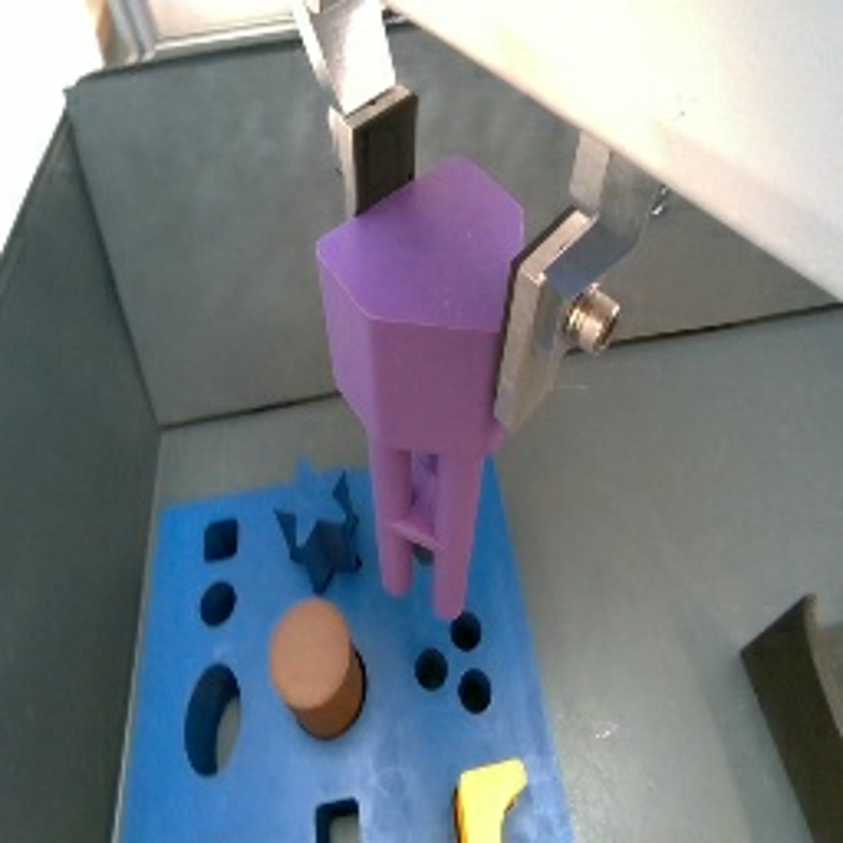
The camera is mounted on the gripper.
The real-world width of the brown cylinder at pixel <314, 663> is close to 1.5 in.
